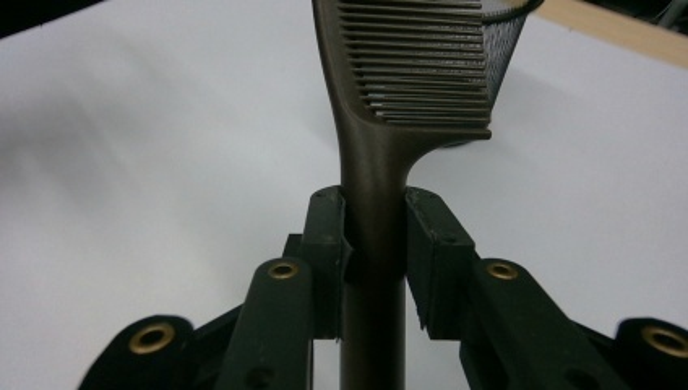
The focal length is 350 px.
What's the length of the vector from pixel (x=649, y=124) to the handle at pixel (x=374, y=202)?
I get 0.282 m.
is pixel (x=649, y=124) behind the handle at pixel (x=374, y=202) depth-wise
Yes.
Please report the distance between the lens and pixel (x=304, y=138).
0.265 m or so.
Depth to pixel (x=94, y=192), please.
That's 0.247 m.
Pixel (x=278, y=216) — depth?
Approximately 0.227 m.
How far into the scene is pixel (x=524, y=93), counting from the camera?
It's about 0.282 m away.
